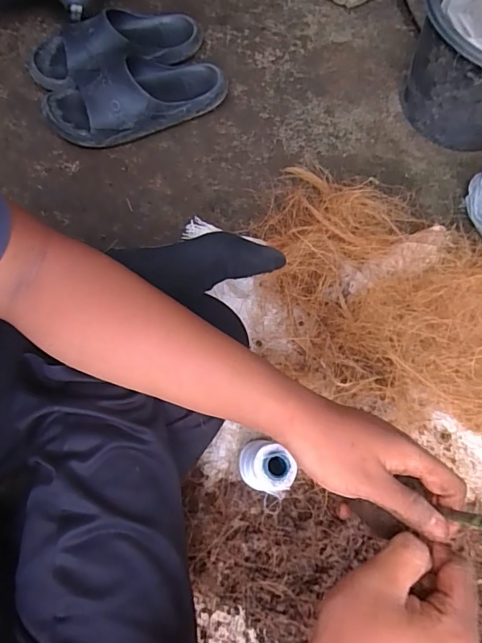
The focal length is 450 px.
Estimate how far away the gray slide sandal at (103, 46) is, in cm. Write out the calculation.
Endpoints: (28, 65), (198, 26)
True size ≈ 30.4 cm
Size in the image = √((198 - 28)² + (65 - 26)²) = 174 px
Distance = focal length × true size / size in the image = 450 × 30.4 / 174 = 78.6 cm
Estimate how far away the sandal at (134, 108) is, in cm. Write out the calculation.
Endpoints: (53, 131), (219, 68)
True size ≈ 29.2 cm
Size in the image = √((219 - 53)² + (131 - 68)²) = 178 px
Distance = focal length × true size / size in the image = 450 × 29.2 / 178 = 73.8 cm
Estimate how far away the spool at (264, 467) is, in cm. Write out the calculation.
Endpoints: (238, 468), (297, 468)
True size ≈ 6.7 cm
Size in the image = 297 - 238 = 59 px
Distance = focal length × true size / size in the image = 450 × 6.7 / 59 = 51.1 cm
